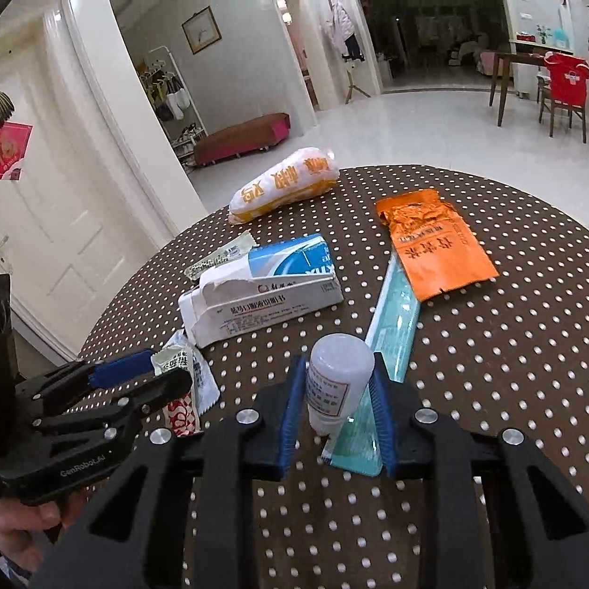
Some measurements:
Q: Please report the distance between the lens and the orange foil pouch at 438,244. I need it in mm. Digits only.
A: 181
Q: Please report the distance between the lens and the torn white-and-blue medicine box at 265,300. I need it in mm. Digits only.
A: 180
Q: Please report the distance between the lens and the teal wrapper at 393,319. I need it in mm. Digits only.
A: 163
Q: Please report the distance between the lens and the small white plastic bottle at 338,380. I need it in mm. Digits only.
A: 96
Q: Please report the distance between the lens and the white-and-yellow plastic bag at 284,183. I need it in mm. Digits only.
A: 262
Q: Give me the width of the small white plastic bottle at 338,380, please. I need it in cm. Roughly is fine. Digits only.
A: 2
